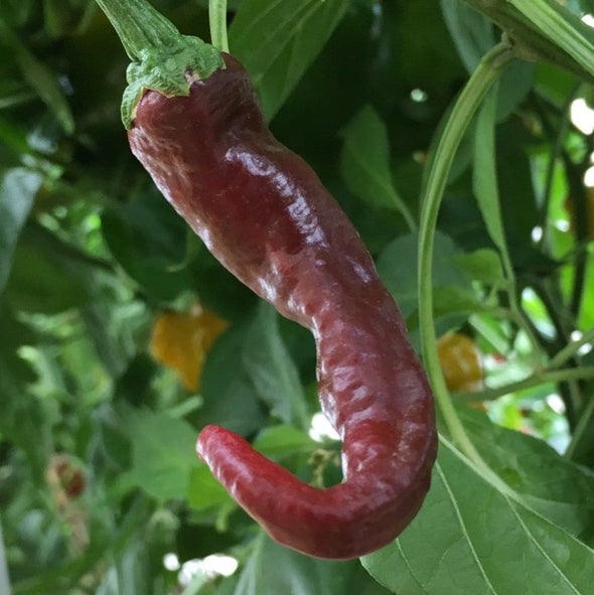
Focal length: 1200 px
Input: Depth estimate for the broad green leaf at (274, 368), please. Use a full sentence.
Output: The broad green leaf at (274, 368) lies at roughly 465 mm from the camera.
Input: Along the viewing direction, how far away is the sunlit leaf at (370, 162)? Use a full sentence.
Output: The sunlit leaf at (370, 162) lies at roughly 434 mm from the camera.
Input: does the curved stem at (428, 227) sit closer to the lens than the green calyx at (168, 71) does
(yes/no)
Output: No
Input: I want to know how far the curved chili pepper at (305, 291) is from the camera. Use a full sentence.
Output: The curved chili pepper at (305, 291) is at a depth of 266 mm.
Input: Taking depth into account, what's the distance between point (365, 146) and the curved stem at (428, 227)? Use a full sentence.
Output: The curved stem at (428, 227) lies at a distance from point (365, 146) of about 120 mm.
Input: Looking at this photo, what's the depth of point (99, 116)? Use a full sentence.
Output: From where the picture was taken, point (99, 116) is about 501 mm away.
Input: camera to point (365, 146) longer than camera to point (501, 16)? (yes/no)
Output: Yes
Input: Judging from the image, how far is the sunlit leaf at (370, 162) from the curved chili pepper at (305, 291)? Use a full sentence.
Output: The sunlit leaf at (370, 162) and the curved chili pepper at (305, 291) are 176 mm apart.
